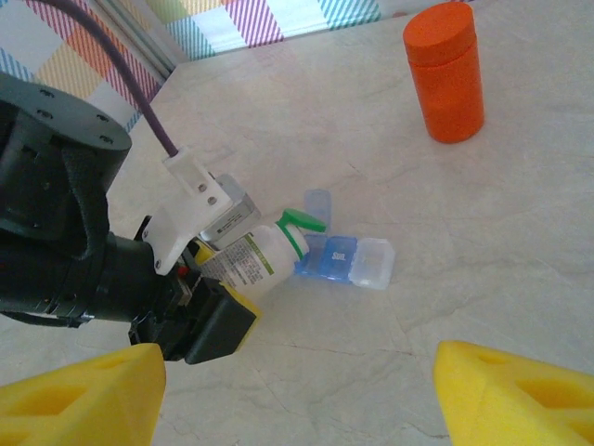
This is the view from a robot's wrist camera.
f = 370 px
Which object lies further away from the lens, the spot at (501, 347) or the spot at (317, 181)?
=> the spot at (317, 181)
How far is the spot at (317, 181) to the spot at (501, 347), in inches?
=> 9.2 in
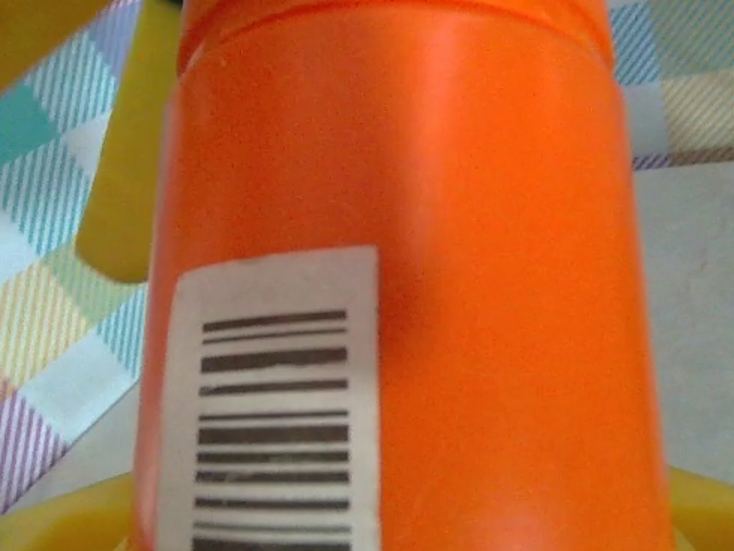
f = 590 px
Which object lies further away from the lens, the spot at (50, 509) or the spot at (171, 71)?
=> the spot at (171, 71)
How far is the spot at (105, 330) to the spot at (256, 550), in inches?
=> 25.1 in
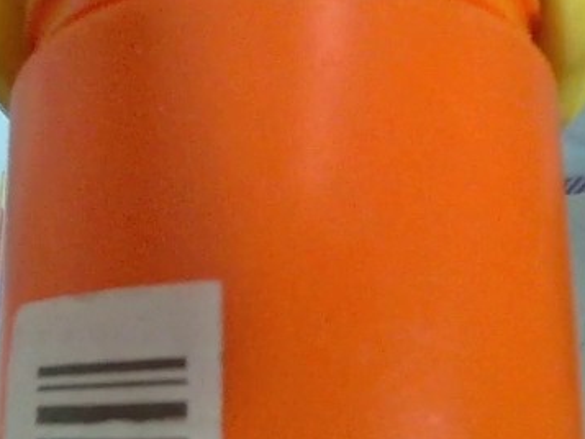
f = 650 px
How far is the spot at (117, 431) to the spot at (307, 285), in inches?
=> 0.7 in
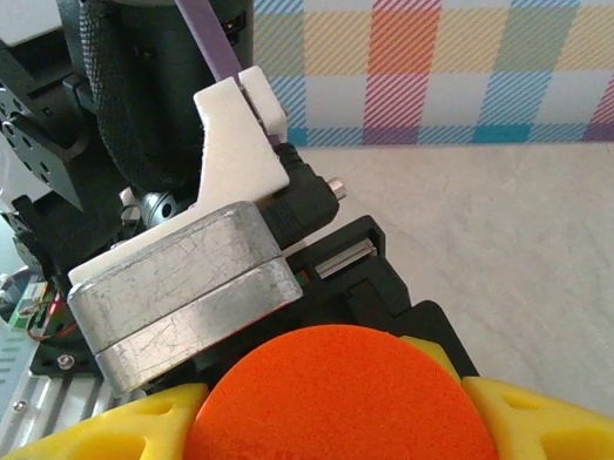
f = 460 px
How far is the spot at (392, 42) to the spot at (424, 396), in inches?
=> 24.4 in
